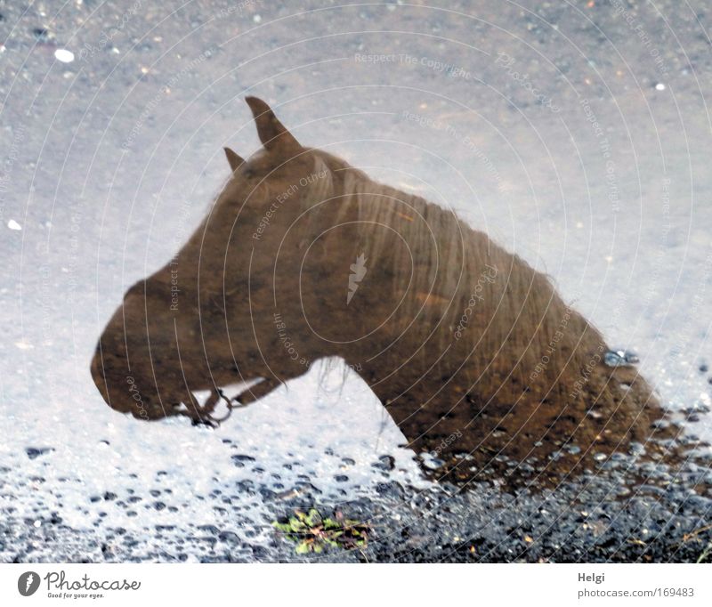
For this image, is the point at (64, 214) less than 860 mm away from the camera? Write 1 for yes and 0 for no. Answer: 1
How far off is the point at (416, 154) from the small green plant near (322, 531) in mm? A rough figure will do. Leave out the unit. Answer: 434
Tell me how far into the scene the small green plant sits, measured from the camera. I need it in mm. A rough figure will do. Leave out the unit. Answer: 722
